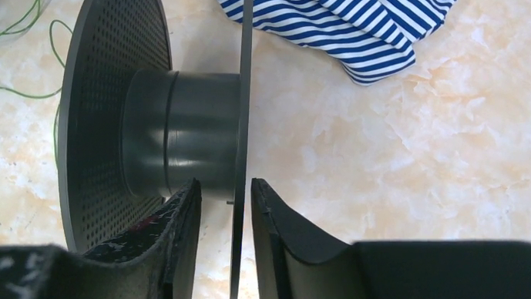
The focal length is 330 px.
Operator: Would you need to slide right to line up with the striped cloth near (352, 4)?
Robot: yep
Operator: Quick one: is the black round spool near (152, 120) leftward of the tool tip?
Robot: yep
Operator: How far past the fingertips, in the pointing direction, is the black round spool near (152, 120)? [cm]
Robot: The black round spool near (152, 120) is 3.9 cm ahead.
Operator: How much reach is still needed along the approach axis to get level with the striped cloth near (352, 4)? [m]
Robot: 0.185 m in the pointing direction.
